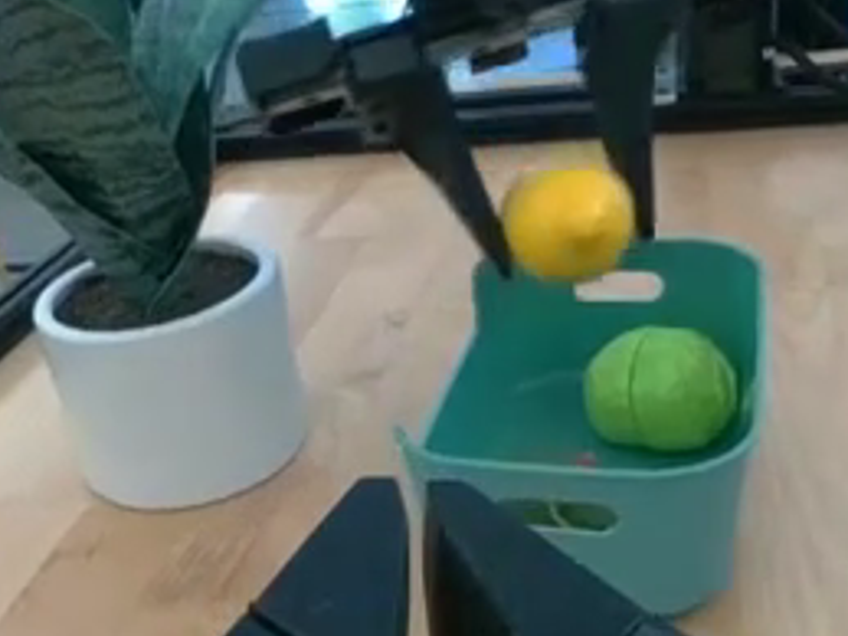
- lens-to-potted plant at pixel (158,322) distance (inches): 15.5
- the yellow lemon at pixel (571,204) - width (inches): 1.6
- the yellow lemon at pixel (571,204) camera distance (inches): 13.0
